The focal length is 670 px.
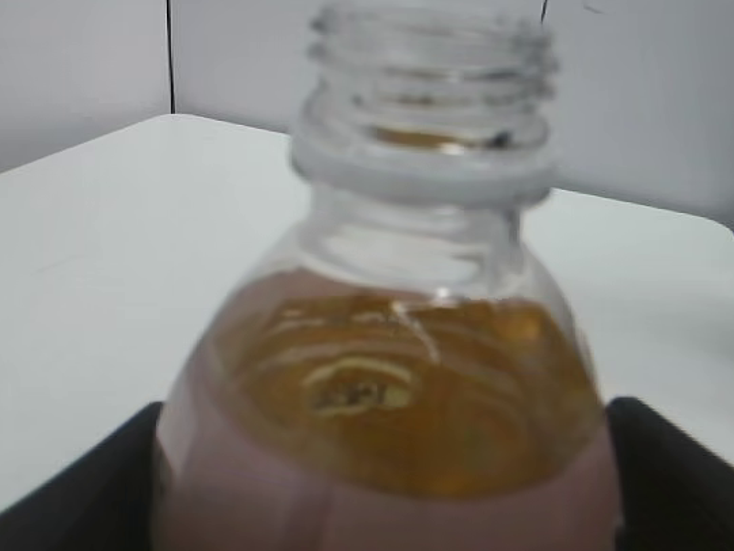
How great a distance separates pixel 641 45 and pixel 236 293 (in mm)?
405

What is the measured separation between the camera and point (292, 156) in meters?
0.644

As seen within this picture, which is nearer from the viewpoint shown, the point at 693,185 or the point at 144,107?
the point at 693,185

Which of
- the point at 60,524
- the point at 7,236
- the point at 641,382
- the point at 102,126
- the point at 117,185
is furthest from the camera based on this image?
the point at 102,126

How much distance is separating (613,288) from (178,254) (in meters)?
0.293

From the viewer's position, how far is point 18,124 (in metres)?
0.600

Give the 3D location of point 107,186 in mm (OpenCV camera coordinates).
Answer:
(-206, -71, 534)

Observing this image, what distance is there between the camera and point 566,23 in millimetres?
573

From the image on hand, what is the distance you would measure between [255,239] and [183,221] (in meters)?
0.058

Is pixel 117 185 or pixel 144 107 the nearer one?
pixel 117 185

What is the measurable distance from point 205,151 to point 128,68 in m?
0.140

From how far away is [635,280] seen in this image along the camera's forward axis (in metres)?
0.466

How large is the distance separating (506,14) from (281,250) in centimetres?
30.6

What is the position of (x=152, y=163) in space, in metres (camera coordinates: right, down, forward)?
(-0.188, -0.098, 0.588)

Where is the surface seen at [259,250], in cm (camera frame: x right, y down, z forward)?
(-7.3, -1.7, 45.8)

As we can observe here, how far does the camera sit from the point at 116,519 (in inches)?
3.43

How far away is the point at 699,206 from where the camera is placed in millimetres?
600

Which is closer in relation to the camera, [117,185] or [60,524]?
[60,524]

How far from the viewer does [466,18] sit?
0.593 metres

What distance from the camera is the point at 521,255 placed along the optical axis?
47.9cm

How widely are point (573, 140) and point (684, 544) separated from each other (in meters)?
0.573

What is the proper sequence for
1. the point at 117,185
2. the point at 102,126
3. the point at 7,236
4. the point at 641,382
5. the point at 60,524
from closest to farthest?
1. the point at 60,524
2. the point at 641,382
3. the point at 7,236
4. the point at 117,185
5. the point at 102,126

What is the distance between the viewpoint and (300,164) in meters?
0.611
